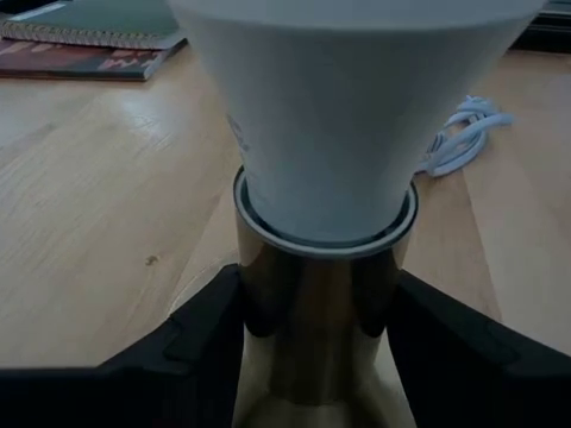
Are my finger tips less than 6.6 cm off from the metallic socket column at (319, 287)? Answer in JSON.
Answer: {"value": true}
